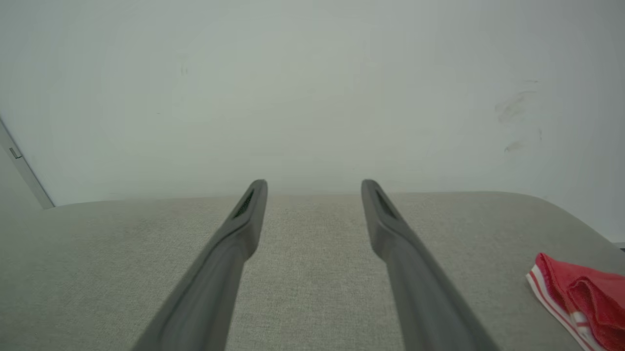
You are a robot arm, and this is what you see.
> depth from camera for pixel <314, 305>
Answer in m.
0.239
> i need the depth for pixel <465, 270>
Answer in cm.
26.1
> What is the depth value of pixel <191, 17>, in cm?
49.9
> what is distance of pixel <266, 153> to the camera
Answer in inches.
24.1
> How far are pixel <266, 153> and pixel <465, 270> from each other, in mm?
478
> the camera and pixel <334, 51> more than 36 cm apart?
yes
